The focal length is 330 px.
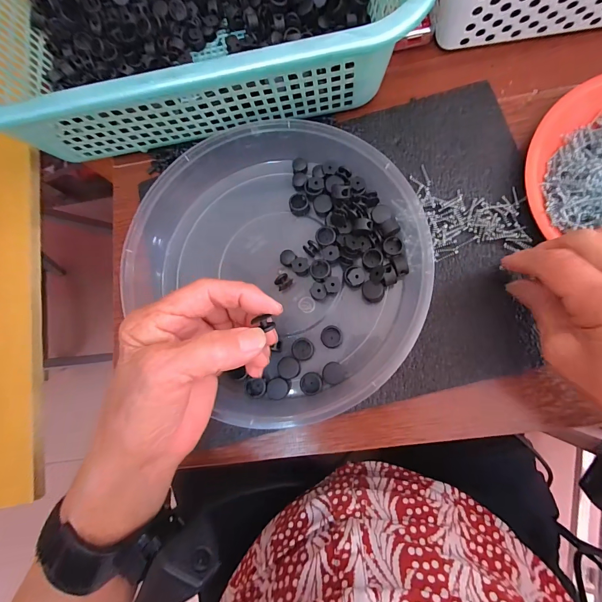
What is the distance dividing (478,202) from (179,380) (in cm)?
26.1

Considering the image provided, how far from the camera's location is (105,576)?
0.197 meters

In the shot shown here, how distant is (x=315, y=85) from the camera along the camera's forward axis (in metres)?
0.256

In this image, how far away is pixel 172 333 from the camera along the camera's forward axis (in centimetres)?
19.0

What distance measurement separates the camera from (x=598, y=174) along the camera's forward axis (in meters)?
0.234

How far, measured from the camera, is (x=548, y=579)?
26.8 centimetres

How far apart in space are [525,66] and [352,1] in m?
0.175

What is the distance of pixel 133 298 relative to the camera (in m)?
0.272

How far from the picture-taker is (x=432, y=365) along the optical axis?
254mm

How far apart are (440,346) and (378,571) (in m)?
0.174

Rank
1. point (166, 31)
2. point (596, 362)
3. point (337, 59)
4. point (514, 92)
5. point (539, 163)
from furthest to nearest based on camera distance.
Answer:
point (166, 31), point (514, 92), point (539, 163), point (337, 59), point (596, 362)

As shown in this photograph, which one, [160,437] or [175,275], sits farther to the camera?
[175,275]

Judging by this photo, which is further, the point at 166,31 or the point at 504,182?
the point at 166,31

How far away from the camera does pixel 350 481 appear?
1.119ft

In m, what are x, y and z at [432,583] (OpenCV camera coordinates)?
(0.094, 0.200, 0.236)

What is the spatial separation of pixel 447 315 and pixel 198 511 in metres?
0.375

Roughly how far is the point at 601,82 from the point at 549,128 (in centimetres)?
5.0

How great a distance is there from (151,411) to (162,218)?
174mm

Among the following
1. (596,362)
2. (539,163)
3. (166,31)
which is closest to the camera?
(596,362)

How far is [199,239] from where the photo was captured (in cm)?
30.3

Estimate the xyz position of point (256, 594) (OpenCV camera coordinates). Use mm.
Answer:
(-38, 256, 297)

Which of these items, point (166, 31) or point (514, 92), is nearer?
point (514, 92)

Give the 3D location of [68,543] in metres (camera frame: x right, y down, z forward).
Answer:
(-0.124, 0.130, 0.187)
